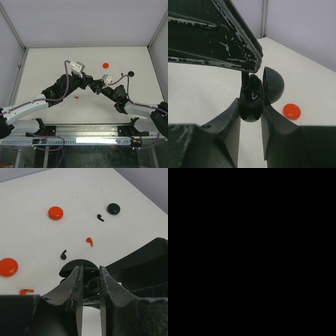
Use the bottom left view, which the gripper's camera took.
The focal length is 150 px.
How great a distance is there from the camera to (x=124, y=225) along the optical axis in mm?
545

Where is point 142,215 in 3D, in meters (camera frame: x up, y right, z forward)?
(0.143, 0.232, 0.588)

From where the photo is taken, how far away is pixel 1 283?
1.252 feet

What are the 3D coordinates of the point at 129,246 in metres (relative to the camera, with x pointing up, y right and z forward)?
(0.020, 0.152, 0.503)

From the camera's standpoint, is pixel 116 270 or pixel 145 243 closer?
pixel 116 270

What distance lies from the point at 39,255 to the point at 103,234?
215 millimetres

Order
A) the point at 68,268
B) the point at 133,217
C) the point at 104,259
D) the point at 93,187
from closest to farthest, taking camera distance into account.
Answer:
1. the point at 68,268
2. the point at 104,259
3. the point at 133,217
4. the point at 93,187

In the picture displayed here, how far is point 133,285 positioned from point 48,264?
0.922ft

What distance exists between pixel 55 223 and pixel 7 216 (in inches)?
5.85

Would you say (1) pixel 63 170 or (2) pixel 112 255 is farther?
(1) pixel 63 170

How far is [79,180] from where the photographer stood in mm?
628

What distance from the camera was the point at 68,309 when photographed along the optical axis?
6.5 cm

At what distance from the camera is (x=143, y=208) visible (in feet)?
1.996

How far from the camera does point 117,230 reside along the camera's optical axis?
20.82 inches

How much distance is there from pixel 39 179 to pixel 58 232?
10.10 inches

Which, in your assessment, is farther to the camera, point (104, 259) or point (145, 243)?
point (145, 243)

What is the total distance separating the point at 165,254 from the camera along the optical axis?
0.149m

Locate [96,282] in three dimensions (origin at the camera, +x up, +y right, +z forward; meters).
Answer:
(-0.037, 0.015, 0.181)

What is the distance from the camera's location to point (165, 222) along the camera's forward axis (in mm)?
591

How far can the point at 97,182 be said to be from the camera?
64.2cm

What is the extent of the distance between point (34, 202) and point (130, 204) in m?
0.372

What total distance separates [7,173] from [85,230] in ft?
1.187

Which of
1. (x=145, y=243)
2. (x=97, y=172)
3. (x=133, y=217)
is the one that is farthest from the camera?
(x=97, y=172)
